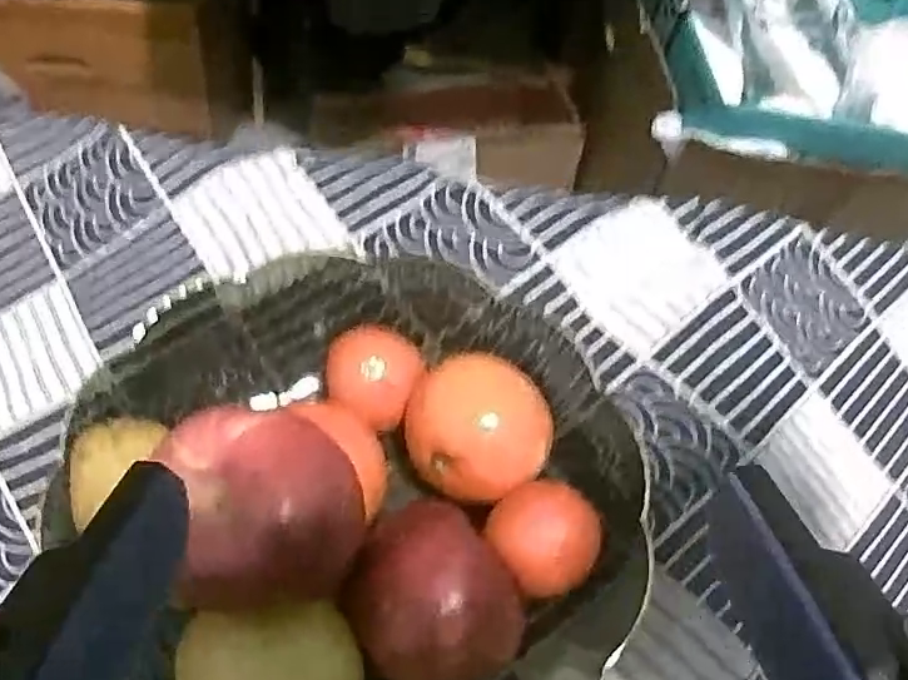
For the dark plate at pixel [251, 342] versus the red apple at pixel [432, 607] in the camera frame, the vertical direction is up.
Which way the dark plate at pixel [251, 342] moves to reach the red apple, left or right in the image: right.
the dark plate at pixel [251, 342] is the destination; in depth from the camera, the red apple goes farther
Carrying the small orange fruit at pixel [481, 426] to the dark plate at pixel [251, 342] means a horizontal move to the left in the frame.
